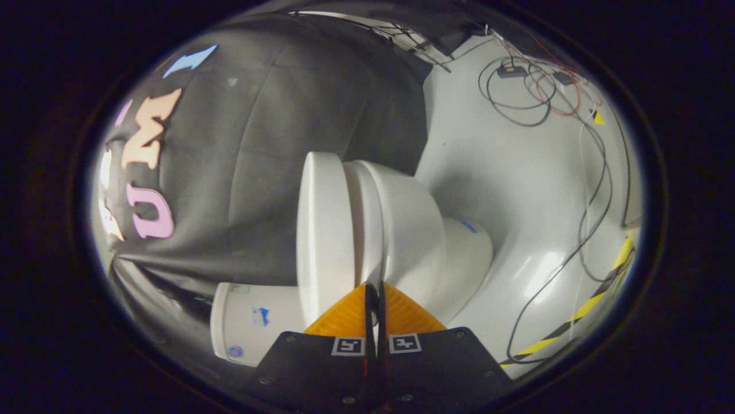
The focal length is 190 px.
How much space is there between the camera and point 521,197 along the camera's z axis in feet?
1.008

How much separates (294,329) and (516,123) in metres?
0.816

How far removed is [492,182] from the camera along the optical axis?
0.385 meters

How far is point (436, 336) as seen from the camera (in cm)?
6.6

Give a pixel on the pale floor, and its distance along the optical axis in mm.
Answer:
(517,190), 319 mm

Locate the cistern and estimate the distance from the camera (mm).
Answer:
(247,328), 321 mm

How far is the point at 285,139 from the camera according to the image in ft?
1.790

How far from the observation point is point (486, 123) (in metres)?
0.389

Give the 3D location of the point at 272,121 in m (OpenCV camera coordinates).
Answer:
(-0.334, -0.357, 0.491)

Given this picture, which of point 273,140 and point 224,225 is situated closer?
point 273,140

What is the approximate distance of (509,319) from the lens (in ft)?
0.844

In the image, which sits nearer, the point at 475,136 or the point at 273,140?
the point at 475,136

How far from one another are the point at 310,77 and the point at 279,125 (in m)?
0.222

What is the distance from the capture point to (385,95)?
574 mm

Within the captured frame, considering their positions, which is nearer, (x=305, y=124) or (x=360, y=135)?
(x=305, y=124)

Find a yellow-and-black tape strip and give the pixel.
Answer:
(580, 313)

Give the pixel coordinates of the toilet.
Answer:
(396,230)

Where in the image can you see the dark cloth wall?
(275, 132)

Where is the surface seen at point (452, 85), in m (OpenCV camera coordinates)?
(0.295, -0.542, 0.489)

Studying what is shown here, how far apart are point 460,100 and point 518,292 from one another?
2.122ft

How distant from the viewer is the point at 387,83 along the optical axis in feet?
1.826

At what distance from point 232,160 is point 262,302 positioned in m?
0.551
